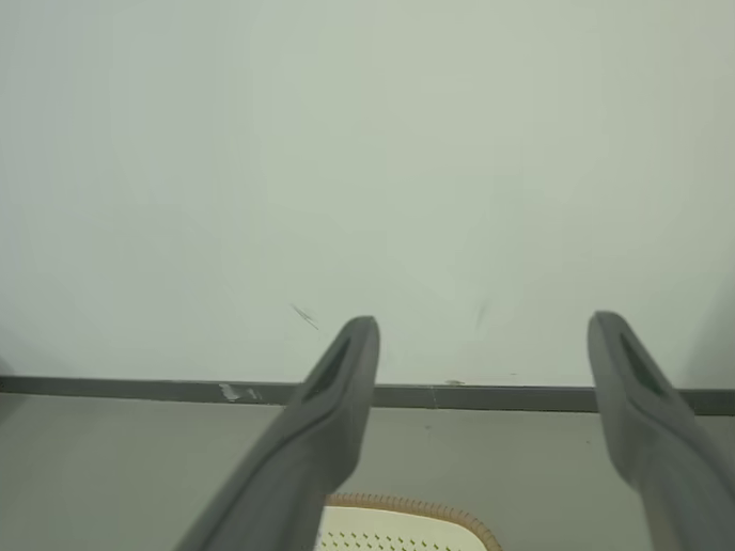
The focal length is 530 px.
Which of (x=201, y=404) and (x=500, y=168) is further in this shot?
(x=201, y=404)

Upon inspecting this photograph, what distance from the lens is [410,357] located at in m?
0.723

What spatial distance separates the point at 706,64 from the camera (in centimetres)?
40.5

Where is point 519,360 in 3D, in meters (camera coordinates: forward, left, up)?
(0.663, -0.200, -0.110)

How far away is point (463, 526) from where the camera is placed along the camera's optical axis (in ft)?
1.446

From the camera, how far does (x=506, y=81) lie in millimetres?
476

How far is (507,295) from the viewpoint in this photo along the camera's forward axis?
61.1 centimetres

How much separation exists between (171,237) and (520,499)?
21.99 inches

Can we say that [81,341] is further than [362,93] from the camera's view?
Yes

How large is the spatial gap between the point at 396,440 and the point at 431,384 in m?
0.094

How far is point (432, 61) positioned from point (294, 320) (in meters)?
0.403

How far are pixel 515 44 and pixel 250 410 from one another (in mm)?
679

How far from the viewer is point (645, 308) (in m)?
0.554

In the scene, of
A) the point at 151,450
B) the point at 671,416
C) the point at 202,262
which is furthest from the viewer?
the point at 151,450

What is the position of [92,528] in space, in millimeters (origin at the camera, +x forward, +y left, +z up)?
(772, 380, -353)

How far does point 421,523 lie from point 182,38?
524 mm

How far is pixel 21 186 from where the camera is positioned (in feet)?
2.539

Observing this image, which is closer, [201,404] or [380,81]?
[380,81]

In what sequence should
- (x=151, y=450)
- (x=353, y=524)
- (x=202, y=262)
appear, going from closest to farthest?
(x=353, y=524), (x=202, y=262), (x=151, y=450)

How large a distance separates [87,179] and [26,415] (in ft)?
1.877

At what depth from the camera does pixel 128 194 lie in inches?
28.28

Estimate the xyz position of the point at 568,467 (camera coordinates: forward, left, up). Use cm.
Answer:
(62.2, -25.4, -24.3)

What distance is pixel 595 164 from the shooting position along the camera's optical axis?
488 millimetres
